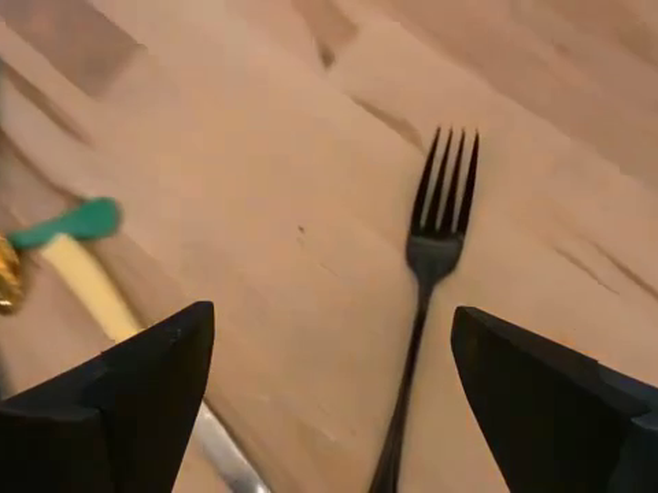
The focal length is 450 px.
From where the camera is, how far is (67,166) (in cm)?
24.8

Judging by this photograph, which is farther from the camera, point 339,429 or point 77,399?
point 339,429

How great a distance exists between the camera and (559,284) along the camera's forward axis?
0.201 metres

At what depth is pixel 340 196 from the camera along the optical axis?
0.220 m

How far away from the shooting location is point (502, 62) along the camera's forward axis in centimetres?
21.2

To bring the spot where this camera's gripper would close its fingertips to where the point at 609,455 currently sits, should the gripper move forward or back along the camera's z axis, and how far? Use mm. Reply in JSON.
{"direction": "back", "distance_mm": 47}

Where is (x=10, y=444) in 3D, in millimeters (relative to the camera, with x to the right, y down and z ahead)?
(-29, 18, 38)

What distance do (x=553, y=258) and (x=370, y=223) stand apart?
0.267 feet

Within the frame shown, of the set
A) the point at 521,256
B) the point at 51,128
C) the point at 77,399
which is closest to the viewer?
the point at 77,399

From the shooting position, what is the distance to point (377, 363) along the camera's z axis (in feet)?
0.693

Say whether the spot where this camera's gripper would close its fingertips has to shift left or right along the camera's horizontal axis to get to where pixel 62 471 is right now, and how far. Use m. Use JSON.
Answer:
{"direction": "left", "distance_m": 0.030}

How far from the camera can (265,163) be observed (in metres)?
0.228

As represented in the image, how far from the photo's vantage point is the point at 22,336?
0.245 metres

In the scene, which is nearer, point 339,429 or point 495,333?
point 495,333

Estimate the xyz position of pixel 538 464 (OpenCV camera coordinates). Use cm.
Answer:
(3.5, 3.7, 7.7)

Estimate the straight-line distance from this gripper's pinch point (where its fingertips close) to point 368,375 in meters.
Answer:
0.111

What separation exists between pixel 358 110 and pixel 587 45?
0.341 feet

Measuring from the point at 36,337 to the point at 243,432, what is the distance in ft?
0.444

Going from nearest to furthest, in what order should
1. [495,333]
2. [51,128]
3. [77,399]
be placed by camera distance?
1. [77,399]
2. [495,333]
3. [51,128]

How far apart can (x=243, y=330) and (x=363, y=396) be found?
6.7cm

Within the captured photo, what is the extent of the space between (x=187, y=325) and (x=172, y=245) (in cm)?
15.8

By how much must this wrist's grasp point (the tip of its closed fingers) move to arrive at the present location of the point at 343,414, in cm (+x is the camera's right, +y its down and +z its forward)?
(0.5, 6.0, 10.2)

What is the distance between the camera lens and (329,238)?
0.720 ft

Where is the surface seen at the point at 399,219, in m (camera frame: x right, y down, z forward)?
(0.033, -0.013, 0.215)

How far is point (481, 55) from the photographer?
21.4 centimetres

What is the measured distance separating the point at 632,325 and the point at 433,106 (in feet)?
0.422

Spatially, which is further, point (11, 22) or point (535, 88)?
point (11, 22)
